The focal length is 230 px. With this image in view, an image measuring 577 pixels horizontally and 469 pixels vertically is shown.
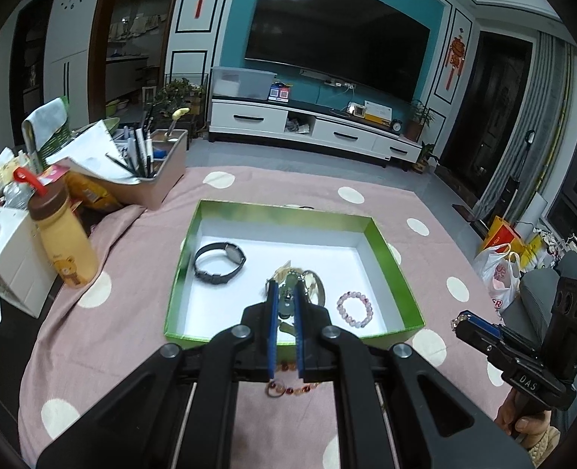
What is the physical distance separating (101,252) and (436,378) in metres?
0.393

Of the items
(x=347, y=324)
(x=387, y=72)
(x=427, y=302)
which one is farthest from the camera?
(x=387, y=72)

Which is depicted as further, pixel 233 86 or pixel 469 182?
pixel 469 182

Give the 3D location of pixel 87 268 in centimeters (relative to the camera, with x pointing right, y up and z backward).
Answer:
(-28.0, -5.1, -23.0)

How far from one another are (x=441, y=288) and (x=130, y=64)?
3836 millimetres

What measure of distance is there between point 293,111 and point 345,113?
0.535m

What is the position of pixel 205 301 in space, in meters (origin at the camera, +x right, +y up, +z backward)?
(-0.105, -0.086, -0.273)

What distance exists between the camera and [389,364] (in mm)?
67

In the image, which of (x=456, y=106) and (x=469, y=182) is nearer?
(x=456, y=106)

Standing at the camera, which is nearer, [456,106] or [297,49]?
[297,49]

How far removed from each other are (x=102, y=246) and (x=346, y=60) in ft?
7.146

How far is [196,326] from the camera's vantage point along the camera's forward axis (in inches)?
9.65

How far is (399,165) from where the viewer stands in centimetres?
222.5

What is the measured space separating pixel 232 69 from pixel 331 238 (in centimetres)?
161.7

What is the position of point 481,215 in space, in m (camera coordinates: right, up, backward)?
(1.989, 0.173, -1.762)

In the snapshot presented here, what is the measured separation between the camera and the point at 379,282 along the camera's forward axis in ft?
1.079

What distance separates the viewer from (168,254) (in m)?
0.315

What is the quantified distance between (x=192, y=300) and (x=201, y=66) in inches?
79.63

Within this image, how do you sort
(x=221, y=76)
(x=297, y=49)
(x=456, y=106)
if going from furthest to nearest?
(x=456, y=106)
(x=297, y=49)
(x=221, y=76)

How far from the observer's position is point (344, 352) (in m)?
0.068

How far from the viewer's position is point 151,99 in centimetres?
254.7

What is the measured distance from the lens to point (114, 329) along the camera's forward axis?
0.205m

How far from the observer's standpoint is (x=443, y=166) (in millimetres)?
2438
